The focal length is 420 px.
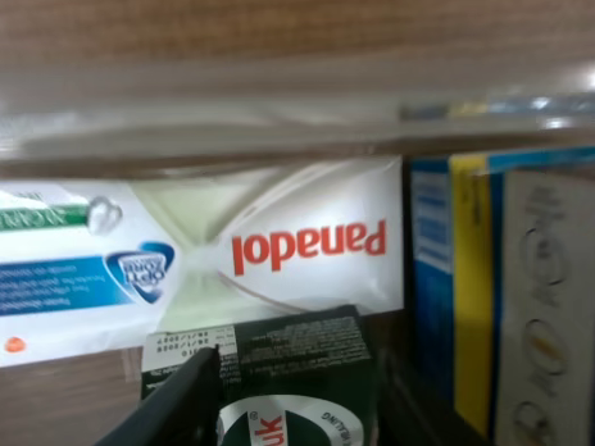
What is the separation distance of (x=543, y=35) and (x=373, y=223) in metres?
0.107

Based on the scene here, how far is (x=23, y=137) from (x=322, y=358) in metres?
0.117

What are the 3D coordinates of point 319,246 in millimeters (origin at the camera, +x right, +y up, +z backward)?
(7, -7, -126)

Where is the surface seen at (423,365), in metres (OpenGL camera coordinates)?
(0.044, -0.050, -0.144)

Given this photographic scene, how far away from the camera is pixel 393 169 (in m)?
0.129

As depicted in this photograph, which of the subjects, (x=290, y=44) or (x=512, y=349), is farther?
(x=290, y=44)

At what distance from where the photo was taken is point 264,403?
10.8 centimetres

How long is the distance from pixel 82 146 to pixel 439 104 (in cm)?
12.7

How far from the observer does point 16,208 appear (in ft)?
0.354

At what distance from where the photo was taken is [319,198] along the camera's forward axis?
0.124 meters

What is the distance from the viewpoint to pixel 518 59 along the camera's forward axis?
15.9 cm

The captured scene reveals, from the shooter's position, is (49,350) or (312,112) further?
(312,112)

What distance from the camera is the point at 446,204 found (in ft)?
0.406

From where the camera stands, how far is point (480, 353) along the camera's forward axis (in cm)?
12.6

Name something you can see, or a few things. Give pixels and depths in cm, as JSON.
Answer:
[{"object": "panadol box", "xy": [300, 240], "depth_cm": 12.5}]

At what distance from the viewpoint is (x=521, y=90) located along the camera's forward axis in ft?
0.527

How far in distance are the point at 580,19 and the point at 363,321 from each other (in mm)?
147
